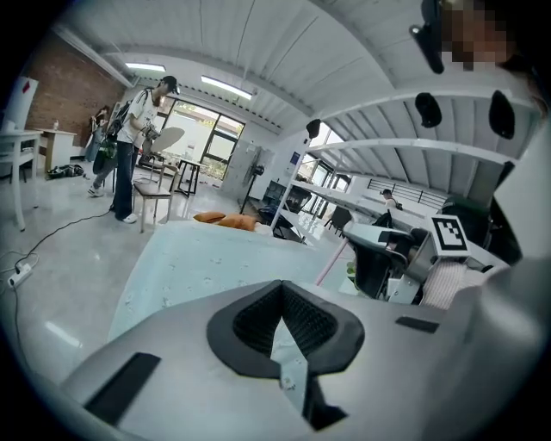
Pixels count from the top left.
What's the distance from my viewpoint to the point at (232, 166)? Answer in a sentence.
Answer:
From the viewpoint of this photo, the point at (232, 166) is 366.4 cm away.
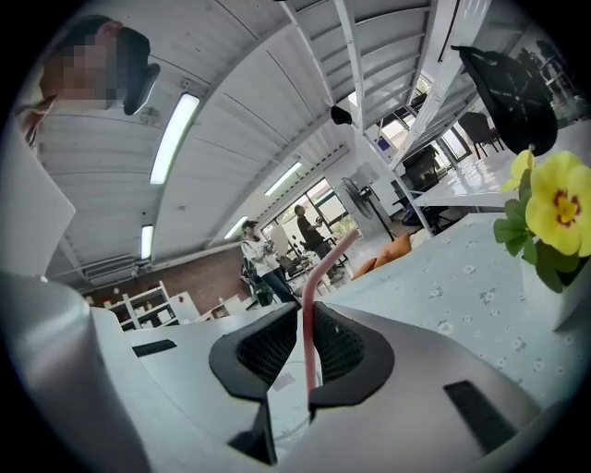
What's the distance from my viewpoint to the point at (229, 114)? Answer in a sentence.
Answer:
From the viewpoint of this photo, the point at (229, 114) is 145.3 cm away.
